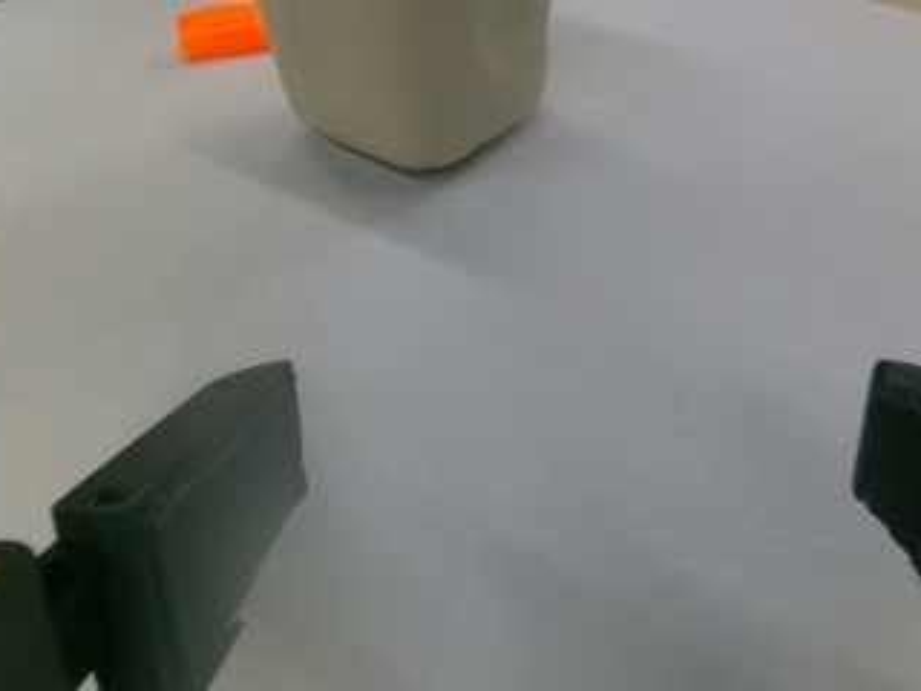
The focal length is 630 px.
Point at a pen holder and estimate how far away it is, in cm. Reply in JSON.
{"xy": [410, 73], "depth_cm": 19.1}
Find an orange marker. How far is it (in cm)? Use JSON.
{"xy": [220, 30], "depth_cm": 28.0}
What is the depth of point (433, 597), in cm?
12.9
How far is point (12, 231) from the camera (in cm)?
20.4
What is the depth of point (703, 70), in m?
0.28
